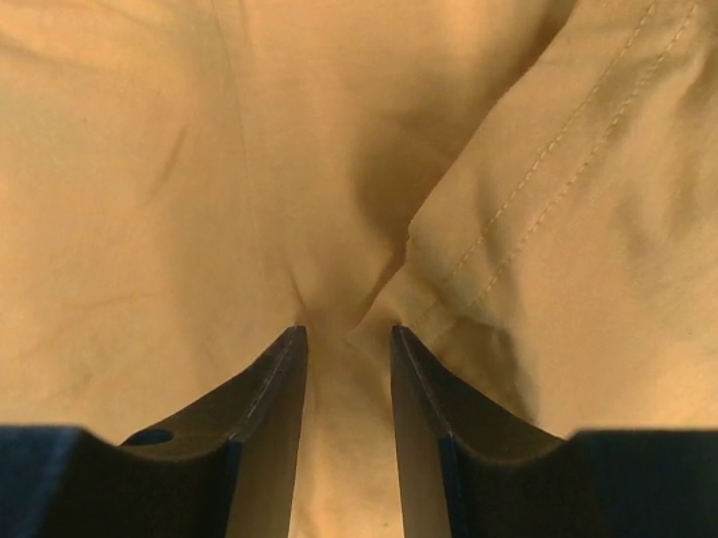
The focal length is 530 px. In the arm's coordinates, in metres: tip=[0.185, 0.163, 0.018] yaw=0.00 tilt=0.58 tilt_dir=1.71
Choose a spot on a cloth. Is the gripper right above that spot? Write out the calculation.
Cloth: at (506, 149)
Going straight down, the gripper lands at: (348, 332)
Offset right in the picture ≈ 0.037 m
Offset up in the picture ≈ 0.054 m
Picture right, in the arm's axes = (cos(yaw), sin(yaw)) = (cos(0.00), sin(0.00)) = (1.000, 0.000)
Picture up, in the arm's axes = (-sin(yaw), cos(yaw)) = (0.000, 1.000)
Move = offset right · picture right + offset up · picture up = 0.037 · (1.000, 0.000) + 0.054 · (0.000, 1.000) = (0.037, 0.054) m
New position = tip + move = (0.185, 0.163) + (0.037, 0.054) = (0.222, 0.217) m
Length of the move = √(0.037² + 0.054²) = 0.065 m
Lined up (within 0.02 m)? 0.065 ≥ 0.02, so no
